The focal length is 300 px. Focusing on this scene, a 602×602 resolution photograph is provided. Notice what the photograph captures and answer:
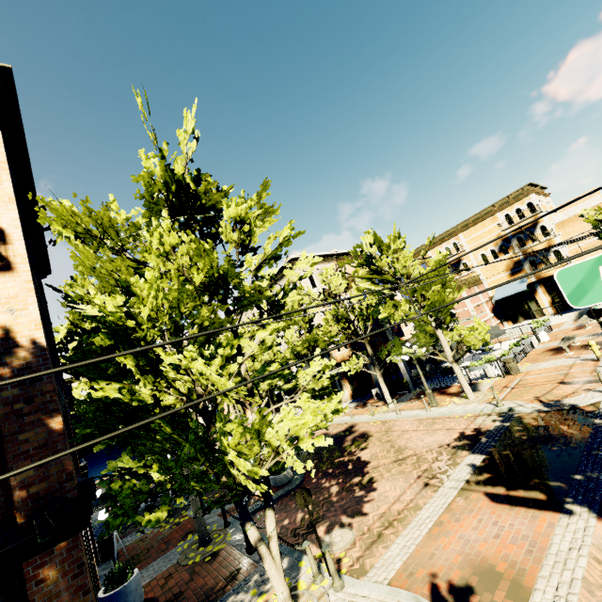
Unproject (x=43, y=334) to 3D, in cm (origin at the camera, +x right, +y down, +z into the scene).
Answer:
(-528, 68, 617)

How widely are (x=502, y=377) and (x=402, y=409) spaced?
588 cm

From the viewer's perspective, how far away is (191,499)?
36.5 feet

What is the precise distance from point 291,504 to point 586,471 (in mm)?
9423

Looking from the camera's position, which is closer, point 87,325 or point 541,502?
point 541,502

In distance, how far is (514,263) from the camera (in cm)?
2988

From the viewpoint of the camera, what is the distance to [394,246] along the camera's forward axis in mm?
14383

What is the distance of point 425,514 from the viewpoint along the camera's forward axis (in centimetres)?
826

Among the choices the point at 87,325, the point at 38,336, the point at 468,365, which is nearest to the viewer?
the point at 38,336

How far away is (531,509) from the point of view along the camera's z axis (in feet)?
23.0

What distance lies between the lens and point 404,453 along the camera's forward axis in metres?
12.5

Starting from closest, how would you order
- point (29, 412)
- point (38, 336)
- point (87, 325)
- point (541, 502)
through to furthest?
point (29, 412), point (38, 336), point (541, 502), point (87, 325)

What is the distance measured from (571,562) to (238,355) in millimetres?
7878

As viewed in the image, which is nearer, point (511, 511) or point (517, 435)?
point (511, 511)

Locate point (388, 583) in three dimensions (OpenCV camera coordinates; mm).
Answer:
(1876, 6093, 6488)

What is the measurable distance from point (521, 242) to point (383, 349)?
1825 centimetres

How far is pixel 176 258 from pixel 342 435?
15.6 m

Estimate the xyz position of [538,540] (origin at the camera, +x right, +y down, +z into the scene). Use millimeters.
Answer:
(4855, 4893, 6152)

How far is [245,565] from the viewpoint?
8.83 m

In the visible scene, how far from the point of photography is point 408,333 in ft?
78.2

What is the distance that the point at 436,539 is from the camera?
7.20 meters

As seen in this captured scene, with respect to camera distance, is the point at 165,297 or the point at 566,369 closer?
the point at 165,297

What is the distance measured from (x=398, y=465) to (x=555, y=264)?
10.8 meters
